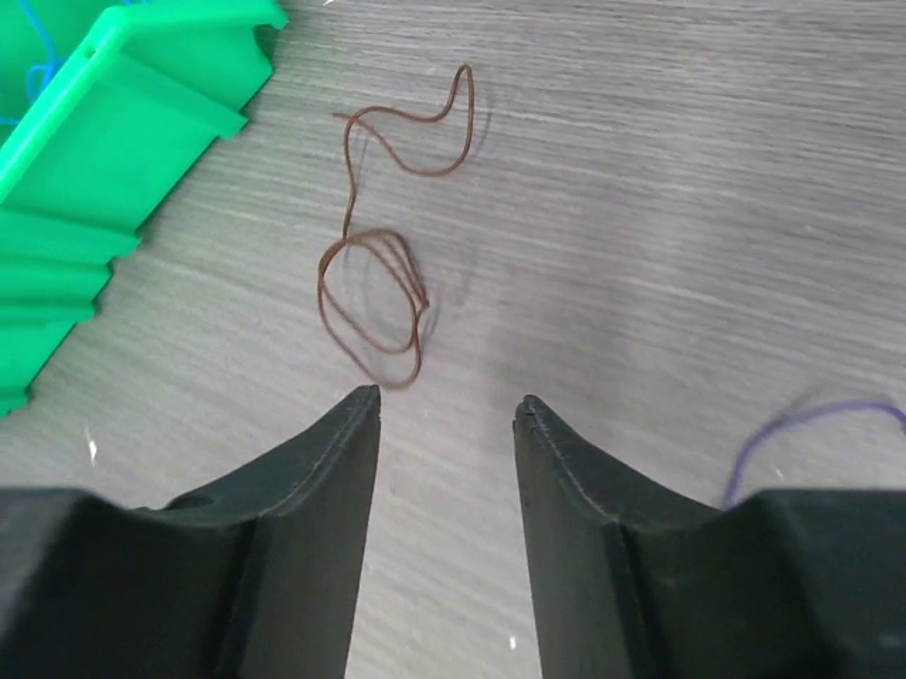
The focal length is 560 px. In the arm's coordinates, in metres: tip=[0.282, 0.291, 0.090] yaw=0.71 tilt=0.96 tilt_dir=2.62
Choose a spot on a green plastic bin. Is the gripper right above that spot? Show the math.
Green plastic bin: pixel (156, 81)
Where the gripper would land: (530, 387)
Gap right in the picture ≈ -0.140 m
Gap up in the picture ≈ 0.121 m
Picture right, in the arm's axes = (cos(yaw), sin(yaw)) = (cos(0.71), sin(0.71)) = (0.758, 0.652)
Picture up, in the arm's axes = (-sin(yaw), cos(yaw)) = (-0.652, 0.758)
Move = gap right × picture right + gap up × picture up = -0.140 × (0.758, 0.652) + 0.121 × (-0.652, 0.758) = (-0.185, 0.000) m
Target = tip + move = (0.282, 0.291) + (-0.185, 0.000) = (0.097, 0.291) m
Distance to move = √((-0.185)² + 0.000²) = 0.185 m
Lined up (within 0.02 m)? 0.185 ≥ 0.02, so no
